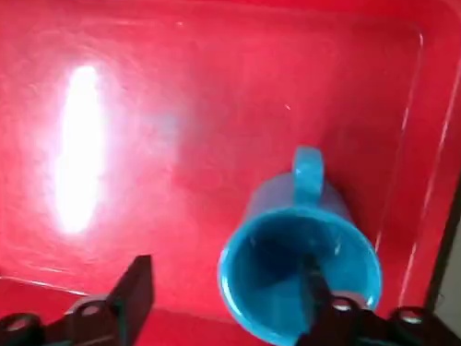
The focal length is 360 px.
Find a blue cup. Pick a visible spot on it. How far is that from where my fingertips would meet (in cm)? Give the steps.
Where the fingertips would meet: pixel (227, 266), depth ≈ 15.6 cm
Blue cup: pixel (300, 215), depth ≈ 16.4 cm
Forward = object depth − fingertip depth = 16.4 − 15.6 = 0.8 cm
Right of the fingertips ≈ 3.3 cm
Down from the fingertips ≈ -2.0 cm
Distance = √(forward² + right² + down²) = √(0.8² + 3.3² + (-2.0)²) = 3.9 cm
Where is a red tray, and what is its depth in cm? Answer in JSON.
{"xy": [138, 78], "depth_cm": 22.6}
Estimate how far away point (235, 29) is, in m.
0.211
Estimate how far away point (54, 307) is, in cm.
26.1
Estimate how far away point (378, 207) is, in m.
0.226
